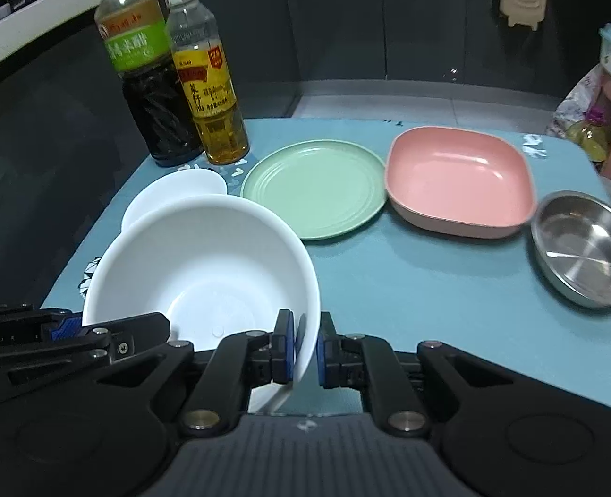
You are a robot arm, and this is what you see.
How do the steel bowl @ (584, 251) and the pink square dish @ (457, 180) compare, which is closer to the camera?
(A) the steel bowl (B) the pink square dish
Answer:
A
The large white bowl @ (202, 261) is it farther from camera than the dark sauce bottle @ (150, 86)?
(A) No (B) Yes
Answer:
A
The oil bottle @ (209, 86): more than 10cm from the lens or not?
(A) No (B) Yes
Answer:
B
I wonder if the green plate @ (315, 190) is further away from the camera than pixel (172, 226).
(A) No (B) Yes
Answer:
B
